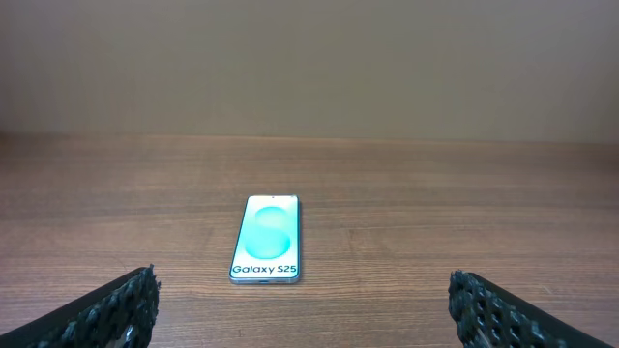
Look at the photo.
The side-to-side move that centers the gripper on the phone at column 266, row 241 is 0.048 meters left.
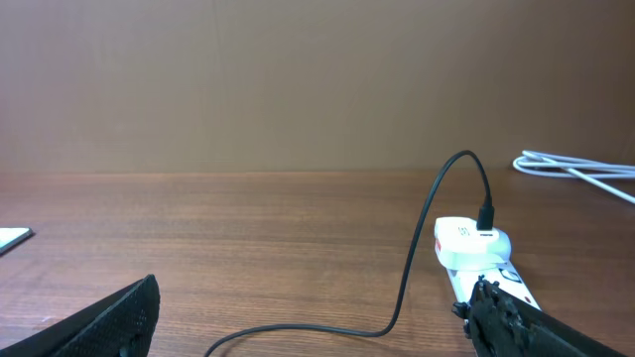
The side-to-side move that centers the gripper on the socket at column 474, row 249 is 0.158 meters right.
